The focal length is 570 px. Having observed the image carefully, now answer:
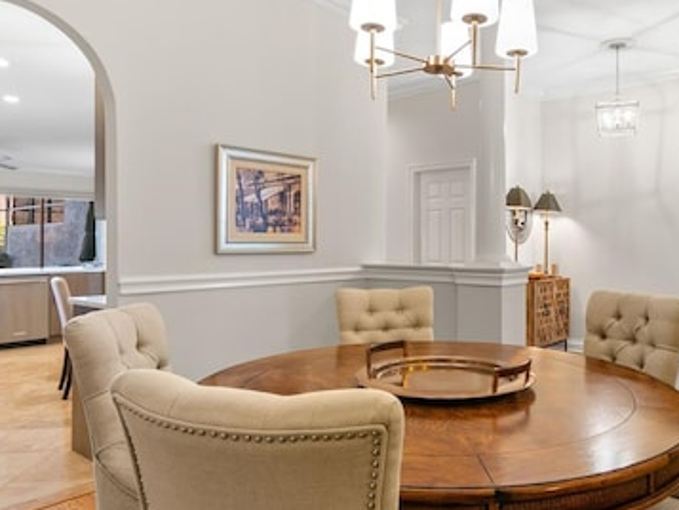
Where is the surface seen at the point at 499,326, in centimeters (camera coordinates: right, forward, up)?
(102, 352, -45)

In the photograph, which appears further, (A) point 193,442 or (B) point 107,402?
(B) point 107,402

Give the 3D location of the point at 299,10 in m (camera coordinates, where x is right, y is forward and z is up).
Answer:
(-0.24, 3.85, 1.61)

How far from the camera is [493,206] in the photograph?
3.78 metres

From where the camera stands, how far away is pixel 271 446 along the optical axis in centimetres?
80

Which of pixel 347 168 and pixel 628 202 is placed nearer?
pixel 347 168

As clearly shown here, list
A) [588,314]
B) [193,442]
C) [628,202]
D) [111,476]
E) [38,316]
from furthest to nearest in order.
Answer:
[38,316] > [628,202] > [588,314] > [111,476] > [193,442]

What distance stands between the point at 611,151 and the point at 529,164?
35.2 inches

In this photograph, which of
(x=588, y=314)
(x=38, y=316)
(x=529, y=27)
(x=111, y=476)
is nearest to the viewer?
(x=111, y=476)

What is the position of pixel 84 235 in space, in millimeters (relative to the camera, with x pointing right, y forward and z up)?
(-4109, 10330, 339)

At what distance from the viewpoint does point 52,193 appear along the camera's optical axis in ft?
33.5

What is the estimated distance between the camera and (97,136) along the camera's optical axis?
143 inches

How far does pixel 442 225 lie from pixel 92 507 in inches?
160

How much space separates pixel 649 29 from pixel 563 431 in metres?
4.20

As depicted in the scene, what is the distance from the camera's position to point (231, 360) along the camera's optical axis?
3.55m

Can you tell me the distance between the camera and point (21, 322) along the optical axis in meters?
7.49

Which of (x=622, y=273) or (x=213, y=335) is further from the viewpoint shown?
(x=622, y=273)

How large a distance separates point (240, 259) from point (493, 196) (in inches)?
66.7

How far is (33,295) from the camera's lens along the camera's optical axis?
754 centimetres

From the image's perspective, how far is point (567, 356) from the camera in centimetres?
207

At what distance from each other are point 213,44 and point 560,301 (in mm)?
4252

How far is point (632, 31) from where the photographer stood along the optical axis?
432cm

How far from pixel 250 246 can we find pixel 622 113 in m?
3.38
